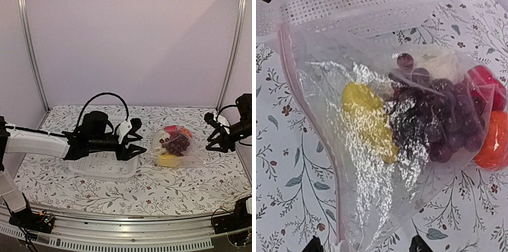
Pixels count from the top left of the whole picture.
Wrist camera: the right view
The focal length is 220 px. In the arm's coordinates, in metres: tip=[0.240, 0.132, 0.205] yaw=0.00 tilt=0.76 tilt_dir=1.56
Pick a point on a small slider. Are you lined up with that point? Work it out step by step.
Small slider: at (343, 248)
Where the gripper would land if it went straight down: (364, 219)
Gap right in the picture: about -0.029 m
Gap up in the picture: about -0.041 m
Picture right, in the arm's axes = (cos(yaw), sin(yaw)) = (cos(0.00), sin(0.00)) = (1.000, 0.000)
Picture up, in the arm's axes = (-sin(yaw), cos(yaw)) = (0.000, 1.000)
Move = gap right * picture right + gap up * picture up = -0.029 * (1.000, 0.000) + (-0.041) * (0.000, 1.000) = (-0.029, -0.041) m
New position = tip + move = (0.240, 0.132) + (-0.029, -0.041) = (0.211, 0.091) m
Distance to move = sqrt((-0.029)^2 + (-0.041)^2) = 0.050 m
Lined up (within 0.02 m)? 0.050 >= 0.02, so no
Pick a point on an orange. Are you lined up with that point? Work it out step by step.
Orange: at (493, 142)
Where the gripper would land if it went straight down: (364, 219)
Gap right in the picture: about 0.154 m
Gap up in the picture: about 0.078 m
Picture right, in the arm's axes = (cos(yaw), sin(yaw)) = (cos(0.00), sin(0.00)) = (1.000, 0.000)
Picture up, in the arm's axes = (-sin(yaw), cos(yaw)) = (0.000, 1.000)
Move = gap right * picture right + gap up * picture up = 0.154 * (1.000, 0.000) + 0.078 * (0.000, 1.000) = (0.154, 0.078) m
New position = tip + move = (0.240, 0.132) + (0.154, 0.078) = (0.394, 0.210) m
Distance to move = sqrt(0.154^2 + 0.078^2) = 0.173 m
Lined up (within 0.02 m)? 0.173 >= 0.02, so no
